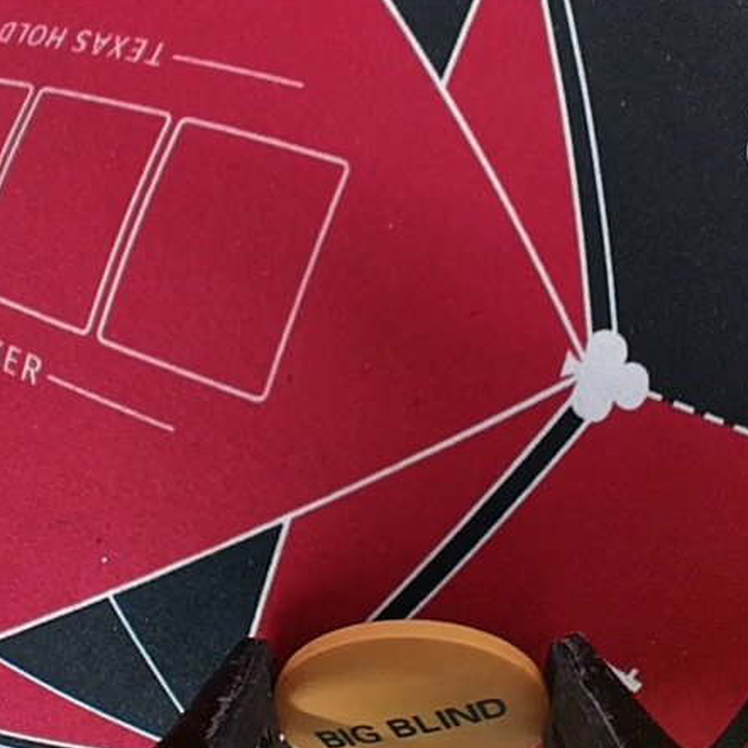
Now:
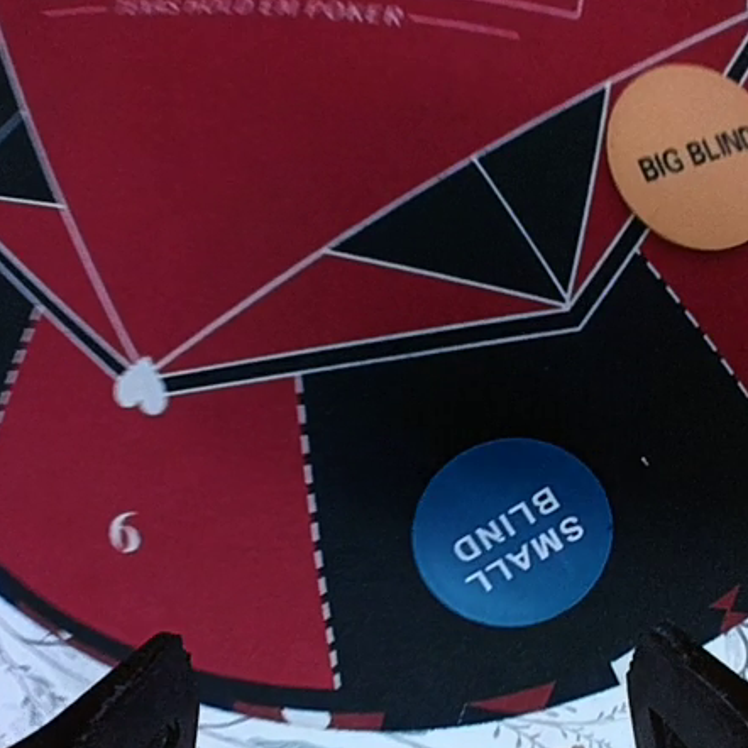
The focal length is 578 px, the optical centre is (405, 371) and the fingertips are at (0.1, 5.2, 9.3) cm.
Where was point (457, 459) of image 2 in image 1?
out of view
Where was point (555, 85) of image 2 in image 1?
[214, 515]
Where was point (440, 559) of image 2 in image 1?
out of view
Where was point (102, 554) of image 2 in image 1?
out of view
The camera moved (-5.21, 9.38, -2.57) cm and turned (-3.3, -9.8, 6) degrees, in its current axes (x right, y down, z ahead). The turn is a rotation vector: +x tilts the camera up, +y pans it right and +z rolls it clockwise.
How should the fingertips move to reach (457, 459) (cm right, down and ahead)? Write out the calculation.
Match in image 1: out of view, so can't triangulate
Depth by eye: about 13.4 cm
Right of the camera = (x - centre x) * depth / focal length = (457 - 405) * 13.4 / 578 = 1.2 cm
Down from the camera = (y - centre y) * depth / focal length = (459 - 371) * 13.4 / 578 = 2.0 cm
From the fingertips = (right, down, depth) - fingertips = (1.2, 2.0, 13.4) - (0.1, 5.2, 9.3) = (1.1, -3.2, 4.1) cm
Is that point where the fingertips would close? no
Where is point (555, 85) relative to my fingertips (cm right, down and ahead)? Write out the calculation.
Match in image 1: (214, 515)
Lens distortion: too large to triangulate
Depth by eye: about 12.9 cm
Right of the camera: about 3.8 cm
Down from the camera: about -7.1 cm
From the fingertips = (right, down, depth) - fingertips = (3.8, -7.1, 12.9) - (0.1, 5.2, 9.3) = (3.7, -12.3, 3.6) cm
Is that point where the fingertips would close? no
